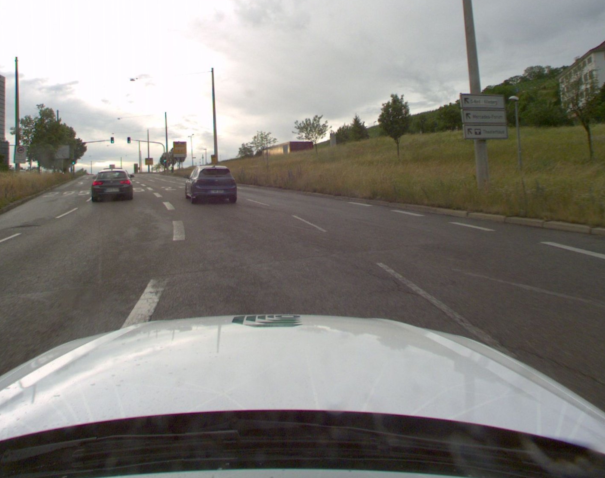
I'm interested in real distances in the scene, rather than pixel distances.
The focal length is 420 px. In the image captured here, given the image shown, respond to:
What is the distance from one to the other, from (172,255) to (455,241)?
5081mm

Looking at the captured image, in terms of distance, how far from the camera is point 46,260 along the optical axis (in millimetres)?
6864

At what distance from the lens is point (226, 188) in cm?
1489

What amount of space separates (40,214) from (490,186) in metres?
14.9

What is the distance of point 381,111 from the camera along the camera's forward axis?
33011 mm

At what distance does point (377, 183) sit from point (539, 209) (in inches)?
300

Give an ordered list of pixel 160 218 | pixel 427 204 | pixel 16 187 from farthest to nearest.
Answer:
pixel 16 187
pixel 427 204
pixel 160 218

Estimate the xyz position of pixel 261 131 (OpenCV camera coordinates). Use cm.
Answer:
(-555, -1403, 5357)

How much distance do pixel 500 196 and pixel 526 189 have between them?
4.39 ft

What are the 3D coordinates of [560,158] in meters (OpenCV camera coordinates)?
(14.08, -4.50, 24.16)

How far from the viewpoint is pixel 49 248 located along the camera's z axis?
7668mm

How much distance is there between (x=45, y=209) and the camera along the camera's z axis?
15.0 m

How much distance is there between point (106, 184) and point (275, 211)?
8.34m

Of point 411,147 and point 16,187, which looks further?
point 411,147

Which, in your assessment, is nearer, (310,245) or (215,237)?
(310,245)

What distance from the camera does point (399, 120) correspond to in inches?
1272

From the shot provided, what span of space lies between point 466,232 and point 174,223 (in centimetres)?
671

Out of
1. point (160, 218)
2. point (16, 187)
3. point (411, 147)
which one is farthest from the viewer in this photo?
point (411, 147)

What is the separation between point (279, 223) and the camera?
33.1 ft

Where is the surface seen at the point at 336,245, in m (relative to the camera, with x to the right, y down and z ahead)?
(0.56, 0.09, 7.61)

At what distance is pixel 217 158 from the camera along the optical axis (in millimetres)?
43162

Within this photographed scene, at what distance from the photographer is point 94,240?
848cm

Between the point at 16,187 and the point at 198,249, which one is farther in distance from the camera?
the point at 16,187
